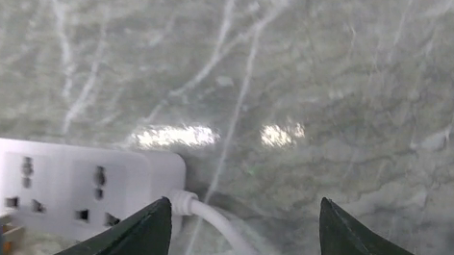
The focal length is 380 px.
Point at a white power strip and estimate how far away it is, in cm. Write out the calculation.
Position in the image: (66, 191)
Endpoints: (56, 234), (64, 146)
Apparent size = sqrt((64 - 56)^2 + (234 - 146)^2) = 88 px
Actual size ≈ 4.7 cm
Depth = focal length * actual size / apparent size = 380 * 4.7 / 88 = 20.3 cm
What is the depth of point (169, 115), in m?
0.210
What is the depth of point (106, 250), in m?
0.094
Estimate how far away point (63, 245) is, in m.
0.236
